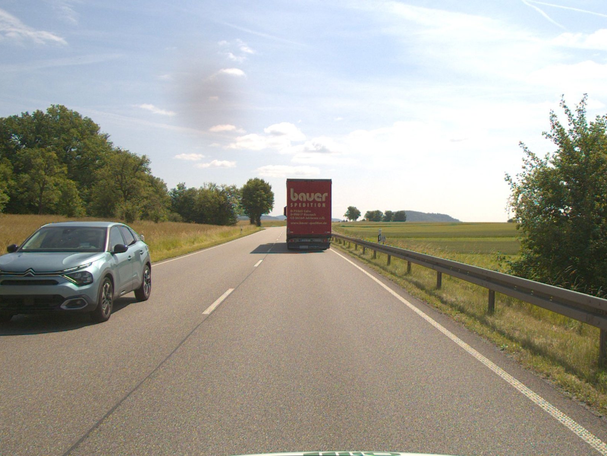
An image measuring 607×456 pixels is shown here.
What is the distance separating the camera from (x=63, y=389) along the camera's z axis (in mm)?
5799

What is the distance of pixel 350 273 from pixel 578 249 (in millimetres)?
7197

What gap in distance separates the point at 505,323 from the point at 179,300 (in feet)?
21.3

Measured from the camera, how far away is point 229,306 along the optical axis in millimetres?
11569

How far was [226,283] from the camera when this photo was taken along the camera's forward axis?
1615cm

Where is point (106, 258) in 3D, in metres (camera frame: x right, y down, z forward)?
(-3.43, 0.51, 10.76)

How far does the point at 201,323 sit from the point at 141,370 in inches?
119

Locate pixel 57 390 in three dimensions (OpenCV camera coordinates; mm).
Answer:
(-2300, 1441, 5799)

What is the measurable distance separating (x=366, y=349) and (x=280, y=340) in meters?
1.24

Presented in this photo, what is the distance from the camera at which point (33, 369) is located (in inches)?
261

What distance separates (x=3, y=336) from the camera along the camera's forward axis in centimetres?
855

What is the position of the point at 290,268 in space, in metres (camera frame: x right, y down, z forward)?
(-0.45, 1.35, 21.64)

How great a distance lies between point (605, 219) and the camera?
47.8 ft

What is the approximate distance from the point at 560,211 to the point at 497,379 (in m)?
12.2

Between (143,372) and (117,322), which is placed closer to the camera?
(143,372)

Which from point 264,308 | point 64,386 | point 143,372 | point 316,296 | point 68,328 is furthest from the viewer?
point 316,296

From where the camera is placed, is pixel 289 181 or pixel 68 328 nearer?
pixel 68 328

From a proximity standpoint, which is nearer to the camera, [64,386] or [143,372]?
[64,386]

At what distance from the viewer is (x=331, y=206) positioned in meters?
34.0

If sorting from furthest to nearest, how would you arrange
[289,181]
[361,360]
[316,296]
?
[289,181] > [316,296] > [361,360]

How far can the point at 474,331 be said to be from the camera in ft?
29.5

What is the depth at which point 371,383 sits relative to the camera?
19.7ft

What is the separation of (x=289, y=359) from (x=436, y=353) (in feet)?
5.94
